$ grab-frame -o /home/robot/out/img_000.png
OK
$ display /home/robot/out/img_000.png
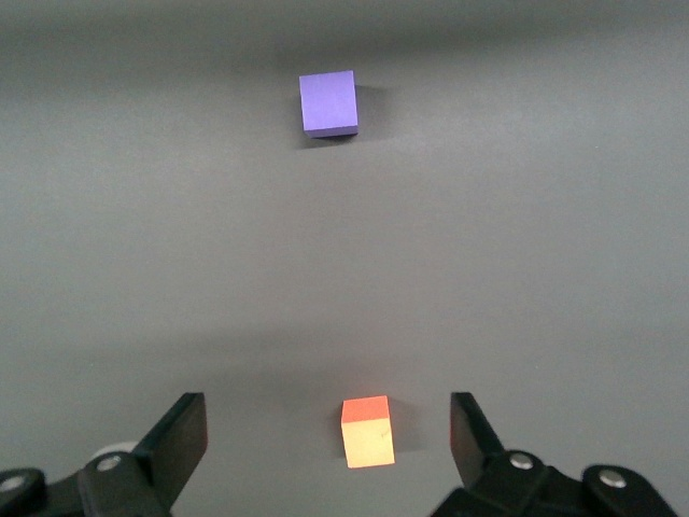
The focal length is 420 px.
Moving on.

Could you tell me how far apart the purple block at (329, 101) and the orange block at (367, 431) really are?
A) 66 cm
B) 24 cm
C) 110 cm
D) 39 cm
D) 39 cm
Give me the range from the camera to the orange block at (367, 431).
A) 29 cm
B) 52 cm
B) 52 cm
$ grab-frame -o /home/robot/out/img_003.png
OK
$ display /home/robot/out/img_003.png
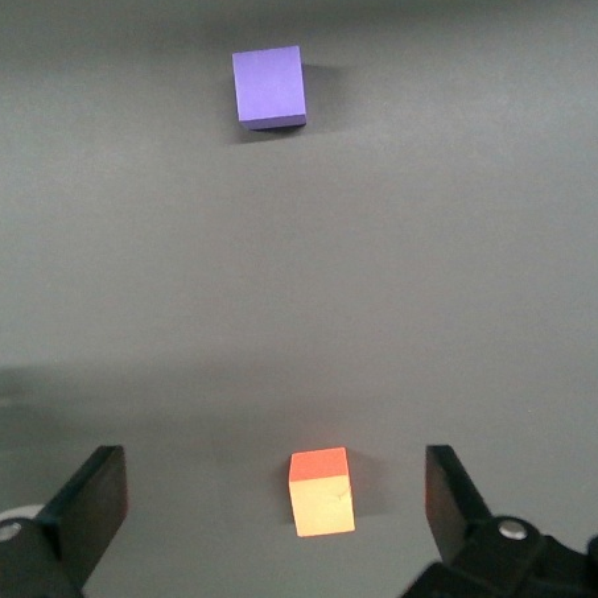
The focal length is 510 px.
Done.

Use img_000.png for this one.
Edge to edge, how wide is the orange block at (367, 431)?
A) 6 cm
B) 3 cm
A) 6 cm
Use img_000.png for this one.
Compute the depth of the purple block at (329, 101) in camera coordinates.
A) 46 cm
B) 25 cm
A) 46 cm
